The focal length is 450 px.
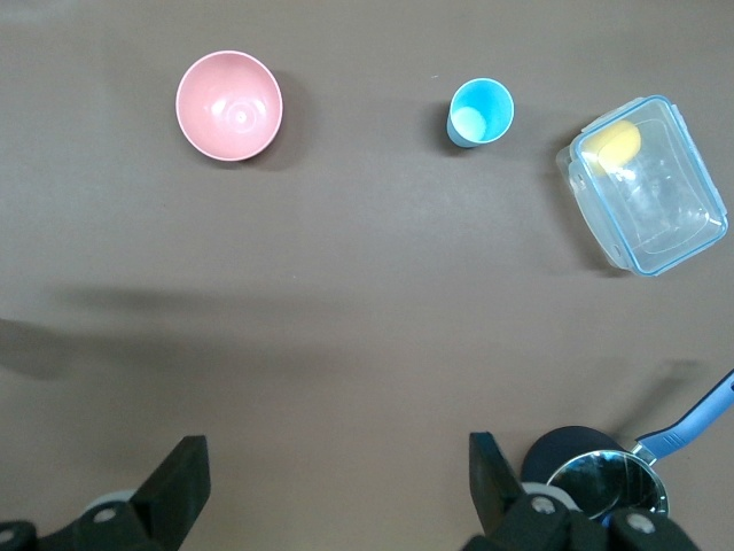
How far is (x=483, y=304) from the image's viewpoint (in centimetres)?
63.1

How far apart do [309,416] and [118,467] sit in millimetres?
298

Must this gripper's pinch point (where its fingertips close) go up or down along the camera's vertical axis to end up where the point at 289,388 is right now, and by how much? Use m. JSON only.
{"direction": "down", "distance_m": 0.101}

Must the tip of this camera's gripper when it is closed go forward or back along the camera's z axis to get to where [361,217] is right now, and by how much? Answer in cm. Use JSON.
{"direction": "forward", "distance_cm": 45.4}

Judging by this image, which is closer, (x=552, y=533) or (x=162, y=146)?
(x=552, y=533)

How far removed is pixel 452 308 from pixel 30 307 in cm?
60.3

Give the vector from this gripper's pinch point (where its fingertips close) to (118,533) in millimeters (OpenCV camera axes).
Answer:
(-44, -4, -68)

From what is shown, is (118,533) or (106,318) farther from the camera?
(106,318)

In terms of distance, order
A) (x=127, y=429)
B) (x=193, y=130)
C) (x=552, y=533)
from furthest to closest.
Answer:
(x=127, y=429), (x=193, y=130), (x=552, y=533)

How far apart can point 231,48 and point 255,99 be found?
8.2cm

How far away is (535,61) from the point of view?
596 millimetres

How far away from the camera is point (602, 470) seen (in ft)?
1.898

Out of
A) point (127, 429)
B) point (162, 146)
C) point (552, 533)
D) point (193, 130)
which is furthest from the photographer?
point (127, 429)

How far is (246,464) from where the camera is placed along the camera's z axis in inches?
25.82

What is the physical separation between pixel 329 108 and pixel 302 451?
1.613 ft

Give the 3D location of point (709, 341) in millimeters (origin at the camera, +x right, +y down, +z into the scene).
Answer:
(492, 93, 637)

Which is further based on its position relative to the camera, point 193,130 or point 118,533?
point 193,130

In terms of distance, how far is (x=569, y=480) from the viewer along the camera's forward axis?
58.1 centimetres

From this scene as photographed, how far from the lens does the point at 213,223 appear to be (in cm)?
61.8

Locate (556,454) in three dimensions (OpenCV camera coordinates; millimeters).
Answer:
(255, 241, 600)

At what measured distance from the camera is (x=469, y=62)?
1.956 feet

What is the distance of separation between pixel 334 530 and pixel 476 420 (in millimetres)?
273

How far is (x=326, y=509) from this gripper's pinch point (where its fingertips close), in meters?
0.580

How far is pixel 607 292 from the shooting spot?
630 millimetres

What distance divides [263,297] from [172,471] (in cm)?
51.4

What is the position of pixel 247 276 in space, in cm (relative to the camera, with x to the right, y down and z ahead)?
(-17.3, -0.2, 62.5)

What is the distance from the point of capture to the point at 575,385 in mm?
644
